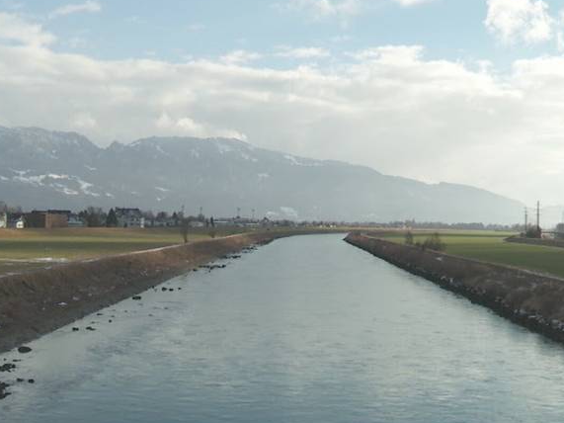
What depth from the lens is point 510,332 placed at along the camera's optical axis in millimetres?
45205

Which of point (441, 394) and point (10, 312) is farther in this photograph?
point (10, 312)

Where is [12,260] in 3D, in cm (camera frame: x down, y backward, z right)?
(511, -7573, -2813)

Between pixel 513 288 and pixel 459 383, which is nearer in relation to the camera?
pixel 459 383

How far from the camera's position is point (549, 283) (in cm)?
5663

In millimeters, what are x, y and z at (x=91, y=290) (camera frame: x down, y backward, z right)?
(6803, -62378, -16462)

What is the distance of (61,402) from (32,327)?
748 inches

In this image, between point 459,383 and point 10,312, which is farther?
point 10,312

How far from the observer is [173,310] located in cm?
5340

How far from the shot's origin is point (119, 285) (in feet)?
231

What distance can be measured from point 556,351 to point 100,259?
52.9 meters

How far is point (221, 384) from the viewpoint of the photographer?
96.2 ft

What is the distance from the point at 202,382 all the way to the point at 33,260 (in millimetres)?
52302

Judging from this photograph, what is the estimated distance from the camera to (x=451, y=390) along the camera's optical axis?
2837cm

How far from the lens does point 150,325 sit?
45.9 meters

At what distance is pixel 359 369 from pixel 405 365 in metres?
2.57

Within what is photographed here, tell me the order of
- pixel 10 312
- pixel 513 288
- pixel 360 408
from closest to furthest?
1. pixel 360 408
2. pixel 10 312
3. pixel 513 288

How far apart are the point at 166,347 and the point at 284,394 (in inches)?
466

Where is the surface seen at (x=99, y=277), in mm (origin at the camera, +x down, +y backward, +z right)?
(6292, -68940, -17451)

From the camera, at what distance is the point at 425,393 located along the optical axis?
91.3ft

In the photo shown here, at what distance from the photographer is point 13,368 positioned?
33.0 meters

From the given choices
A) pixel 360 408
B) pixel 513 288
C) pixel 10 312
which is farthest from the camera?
pixel 513 288

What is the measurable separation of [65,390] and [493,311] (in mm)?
37768
